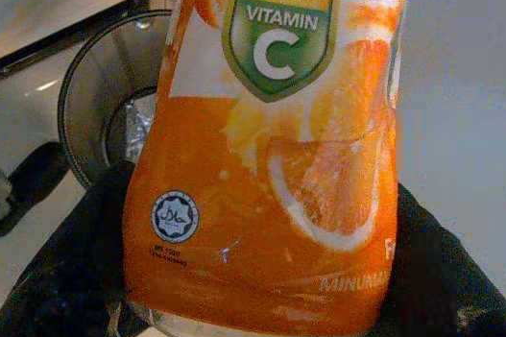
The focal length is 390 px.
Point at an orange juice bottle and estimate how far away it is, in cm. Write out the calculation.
Location: (261, 213)
Edges: (155, 121), (394, 149)
Apparent size = √((394 - 155)² + (149 - 121)²) = 241 px
Real size ≈ 4.2 cm
Distance from the camera = focal length × real size / apparent size = 390 × 4.2 / 241 = 6.8 cm
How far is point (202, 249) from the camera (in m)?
0.063
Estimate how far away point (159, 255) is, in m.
0.065
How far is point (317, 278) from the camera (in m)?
0.062
